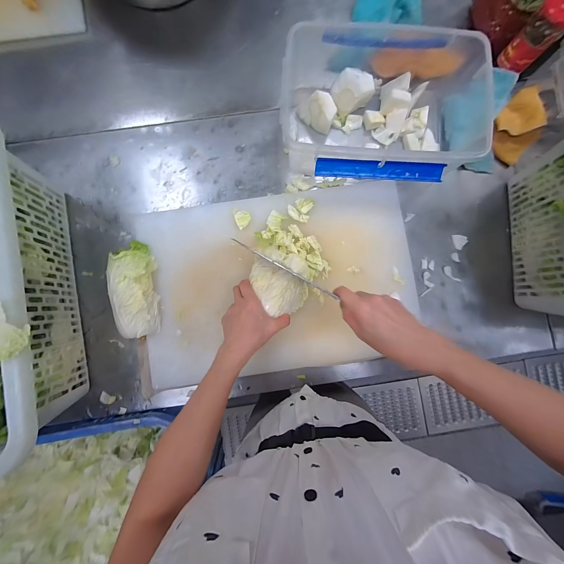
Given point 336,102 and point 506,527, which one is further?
point 336,102

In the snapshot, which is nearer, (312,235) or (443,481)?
(443,481)

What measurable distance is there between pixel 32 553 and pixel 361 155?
109.9cm

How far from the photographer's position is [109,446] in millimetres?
573

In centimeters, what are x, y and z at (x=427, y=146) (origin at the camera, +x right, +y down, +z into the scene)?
(31.0, -28.9, 51.6)

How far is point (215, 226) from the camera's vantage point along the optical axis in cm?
48.5

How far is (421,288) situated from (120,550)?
57.9 centimetres

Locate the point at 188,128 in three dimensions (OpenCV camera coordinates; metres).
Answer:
(-0.204, -0.335, 0.528)

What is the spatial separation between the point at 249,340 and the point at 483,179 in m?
0.603

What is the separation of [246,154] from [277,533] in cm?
58.4

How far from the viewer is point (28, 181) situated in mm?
416

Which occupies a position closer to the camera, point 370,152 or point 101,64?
point 370,152

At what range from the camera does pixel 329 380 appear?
1.678 ft

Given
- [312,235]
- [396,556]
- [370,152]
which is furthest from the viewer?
[312,235]

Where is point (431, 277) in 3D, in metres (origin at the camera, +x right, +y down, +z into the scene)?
(0.314, -0.009, 0.507)

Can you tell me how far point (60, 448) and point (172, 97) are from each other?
85.8 centimetres

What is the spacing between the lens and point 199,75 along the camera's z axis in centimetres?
54.8

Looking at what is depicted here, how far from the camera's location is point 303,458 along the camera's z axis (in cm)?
28.4

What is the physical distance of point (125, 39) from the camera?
0.553 metres

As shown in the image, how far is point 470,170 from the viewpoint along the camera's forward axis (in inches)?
20.94

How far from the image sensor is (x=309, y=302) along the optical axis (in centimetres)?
47.8

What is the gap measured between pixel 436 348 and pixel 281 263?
247 millimetres

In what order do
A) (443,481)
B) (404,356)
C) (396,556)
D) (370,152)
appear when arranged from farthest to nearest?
(370,152), (404,356), (443,481), (396,556)
